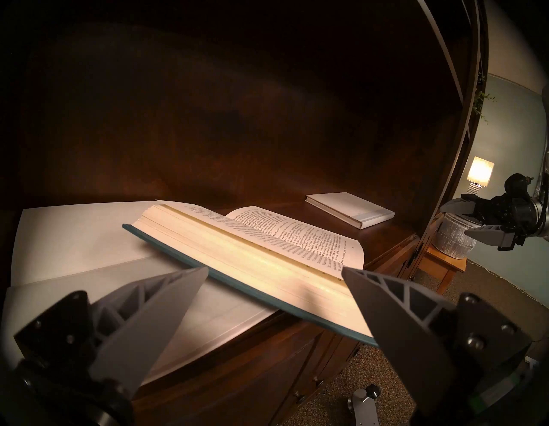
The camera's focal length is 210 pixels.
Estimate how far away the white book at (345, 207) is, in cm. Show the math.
Actual size ≈ 21.0 cm
Opposite edges: (314, 194), (380, 222)
Size in pixels = √((380 − 314)² + (222 − 194)²) = 72 px
Depth = focal length × actual size / size in pixels = 210 × 21.0 / 72 = 61.2 cm
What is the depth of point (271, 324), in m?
0.224
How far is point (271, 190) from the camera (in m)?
0.541
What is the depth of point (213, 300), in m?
0.161
